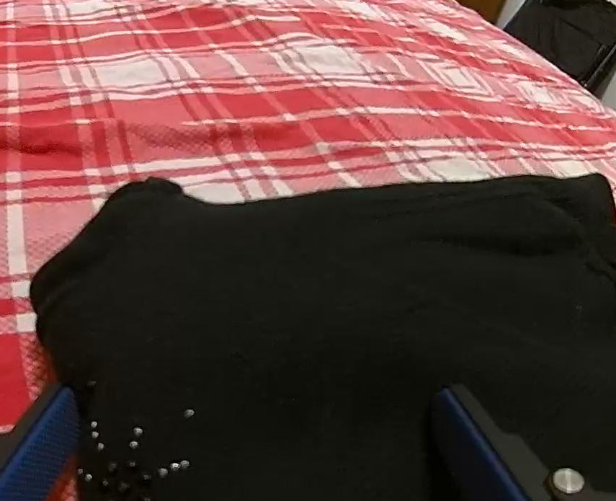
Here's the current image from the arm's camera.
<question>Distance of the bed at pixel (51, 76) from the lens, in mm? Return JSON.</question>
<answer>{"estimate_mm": 243}</answer>
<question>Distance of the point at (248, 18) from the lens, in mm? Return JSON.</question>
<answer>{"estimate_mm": 377}</answer>
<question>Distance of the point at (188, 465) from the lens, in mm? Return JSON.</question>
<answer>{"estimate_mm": 89}</answer>
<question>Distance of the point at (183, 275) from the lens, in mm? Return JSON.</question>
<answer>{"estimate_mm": 111}</answer>
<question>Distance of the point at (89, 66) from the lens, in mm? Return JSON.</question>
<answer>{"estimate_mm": 264}</answer>
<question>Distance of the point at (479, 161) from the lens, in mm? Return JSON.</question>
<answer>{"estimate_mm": 285}</answer>
